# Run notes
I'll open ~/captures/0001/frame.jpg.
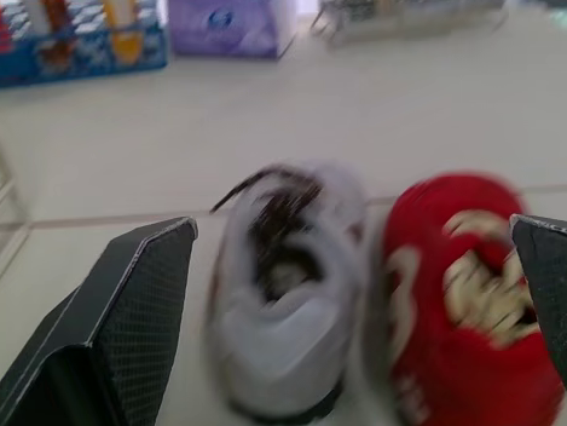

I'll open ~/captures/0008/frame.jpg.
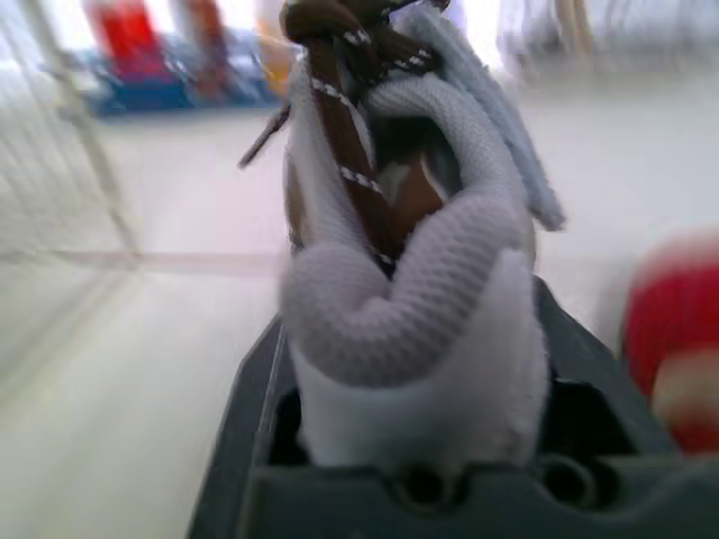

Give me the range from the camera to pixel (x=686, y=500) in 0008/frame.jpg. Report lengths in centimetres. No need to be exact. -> 5
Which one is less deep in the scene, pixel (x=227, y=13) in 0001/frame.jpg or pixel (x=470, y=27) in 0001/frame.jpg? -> pixel (x=227, y=13) in 0001/frame.jpg
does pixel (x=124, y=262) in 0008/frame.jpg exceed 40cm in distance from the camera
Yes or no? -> no
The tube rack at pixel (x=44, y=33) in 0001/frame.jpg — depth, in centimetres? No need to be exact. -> 45
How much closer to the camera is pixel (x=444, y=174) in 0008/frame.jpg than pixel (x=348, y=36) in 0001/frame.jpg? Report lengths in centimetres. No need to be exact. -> 44
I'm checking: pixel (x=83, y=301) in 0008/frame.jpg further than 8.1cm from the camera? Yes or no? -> yes
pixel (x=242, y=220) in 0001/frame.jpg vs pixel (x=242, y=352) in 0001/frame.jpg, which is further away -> pixel (x=242, y=220) in 0001/frame.jpg
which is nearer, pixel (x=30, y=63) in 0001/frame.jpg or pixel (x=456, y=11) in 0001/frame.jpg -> pixel (x=30, y=63) in 0001/frame.jpg
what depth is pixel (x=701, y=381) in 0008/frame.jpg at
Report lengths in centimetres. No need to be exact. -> 9
